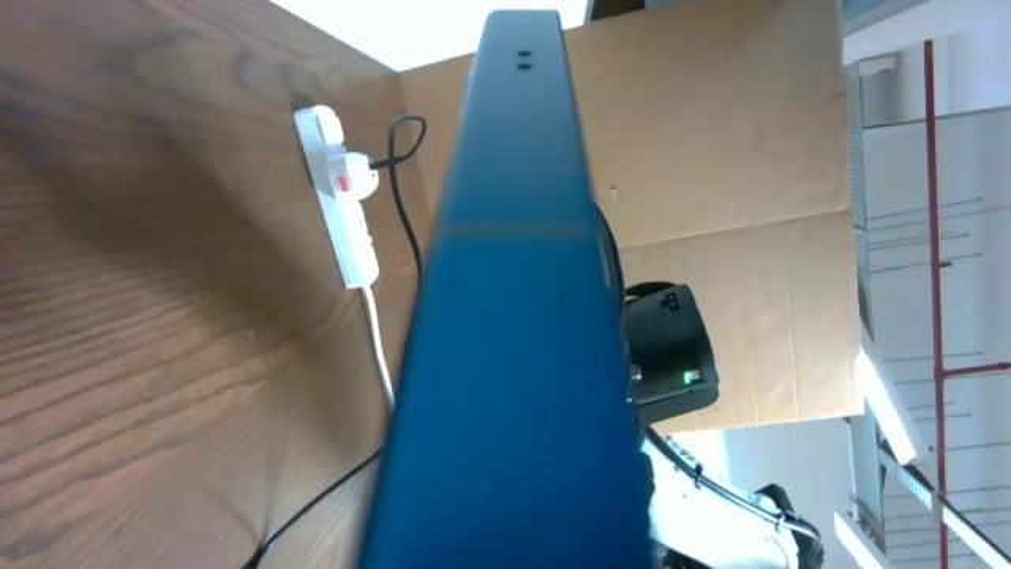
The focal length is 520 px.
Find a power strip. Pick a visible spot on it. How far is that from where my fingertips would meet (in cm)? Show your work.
Where the fingertips would meet: pixel (504, 466), depth: about 9.5 cm
Power strip: pixel (345, 180), depth: about 54.7 cm
Forward = object depth - fingertip depth = 54.7 - 9.5 = 45.2 cm
Right of the fingertips: about -17.5 cm
Down from the fingertips: about -14.5 cm
Straight-line distance = sqrt(forward^2 + right^2 + down^2) = sqrt(45.2^2 + (-17.5)^2 + (-14.5)^2) = 50.6 cm
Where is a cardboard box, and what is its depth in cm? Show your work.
Position in the image: (711, 81)
Edge pixels: (612, 224), (849, 200)
Apparent size = sqrt((849 - 612)^2 + (224 - 200)^2) = 238 px
Real size: about 41.0 cm
Distance = focal length * real size / apparent size = 520 * 41.0 / 238 = 89.6 cm
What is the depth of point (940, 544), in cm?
312.6
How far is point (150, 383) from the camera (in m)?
0.313
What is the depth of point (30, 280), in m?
0.253
